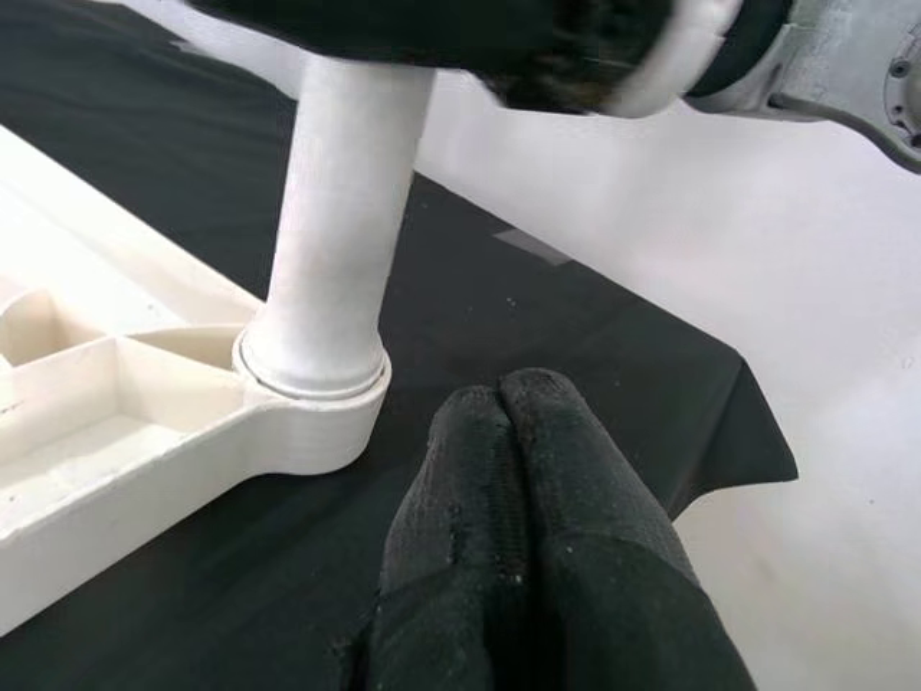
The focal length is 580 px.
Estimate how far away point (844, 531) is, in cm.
52.6
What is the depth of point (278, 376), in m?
0.19
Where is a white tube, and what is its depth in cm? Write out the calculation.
Position in the image: (311, 346)
Edge pixels: (281, 219), (395, 239)
Size in the image = √((395 − 281)² + (239 − 219)²) = 116 px
Real size ≈ 3.5 cm
Distance from the camera = focal length × real size ÷ size in the image = 580 × 3.5 ÷ 116 = 17.5 cm
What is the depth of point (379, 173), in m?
0.16
